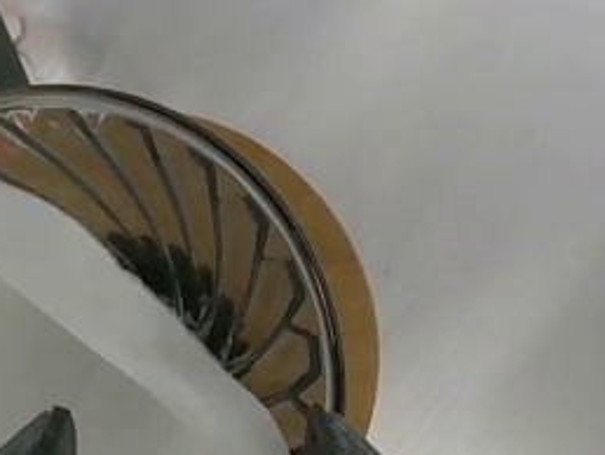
[INFO] far object point (221,329) vs point (460,202): point (460,202)
[INFO] sensor-to-point (484,360) distance: 35 centimeters
[INFO] distance camera to point (388,188): 36 centimeters
[INFO] camera range to point (313,10): 36 centimeters
[INFO] camera-to-point (331,69) distance: 36 centimeters
[INFO] 3D distance between point (460,202) and point (313,10): 9 centimeters
